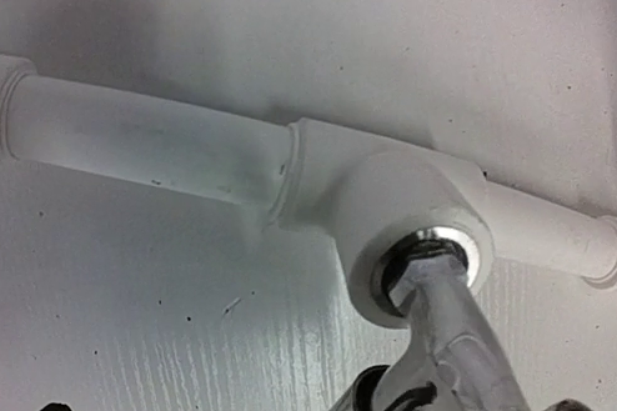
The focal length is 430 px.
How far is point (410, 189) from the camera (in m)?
0.097
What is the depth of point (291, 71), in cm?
14.0
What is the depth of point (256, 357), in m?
0.151
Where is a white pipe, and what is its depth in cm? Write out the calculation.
Location: (194, 150)
Endpoints: (138, 181), (155, 98)
Size in the image = sqrt((155 - 138)^2 + (181 - 98)^2) = 85 px
Physical size ≈ 2.4 cm
Depth = focal length * physical size / size in the image = 430 * 2.4 / 85 = 12.1 cm
